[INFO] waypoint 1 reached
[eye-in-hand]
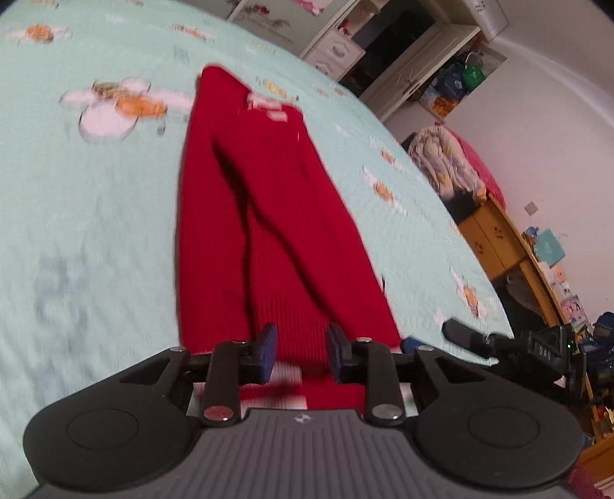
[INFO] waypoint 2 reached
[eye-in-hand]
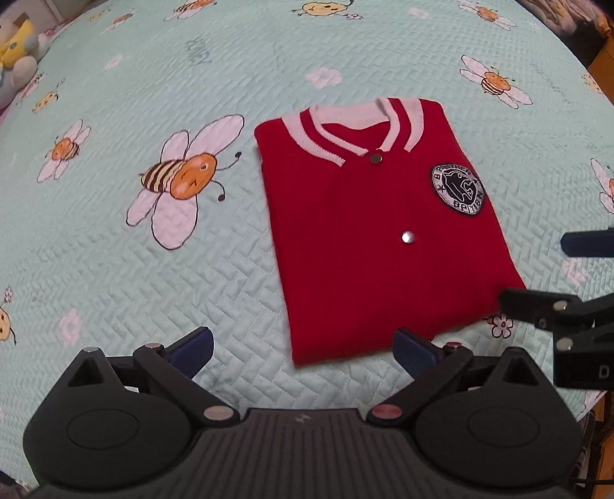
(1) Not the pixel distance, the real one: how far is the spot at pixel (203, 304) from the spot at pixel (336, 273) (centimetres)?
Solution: 14.3
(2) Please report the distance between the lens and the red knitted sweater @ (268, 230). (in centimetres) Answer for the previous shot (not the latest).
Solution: 22.7
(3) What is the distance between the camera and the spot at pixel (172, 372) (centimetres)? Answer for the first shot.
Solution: 7.5
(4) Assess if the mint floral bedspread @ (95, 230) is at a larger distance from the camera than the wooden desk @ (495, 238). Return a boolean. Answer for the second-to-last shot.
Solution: false
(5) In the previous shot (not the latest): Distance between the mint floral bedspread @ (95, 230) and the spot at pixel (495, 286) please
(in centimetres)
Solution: 175.3
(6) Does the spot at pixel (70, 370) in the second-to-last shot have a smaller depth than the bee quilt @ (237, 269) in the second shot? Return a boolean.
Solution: true
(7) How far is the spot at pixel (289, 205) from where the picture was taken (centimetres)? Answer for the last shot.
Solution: 25.9
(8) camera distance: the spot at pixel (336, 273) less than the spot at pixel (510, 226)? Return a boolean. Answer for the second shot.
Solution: true
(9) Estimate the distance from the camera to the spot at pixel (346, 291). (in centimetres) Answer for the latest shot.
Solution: 23.0
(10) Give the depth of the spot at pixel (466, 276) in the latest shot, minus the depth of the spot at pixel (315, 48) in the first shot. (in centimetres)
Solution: -165.5
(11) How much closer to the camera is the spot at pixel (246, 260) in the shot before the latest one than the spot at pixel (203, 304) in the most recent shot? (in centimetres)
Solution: 7.6
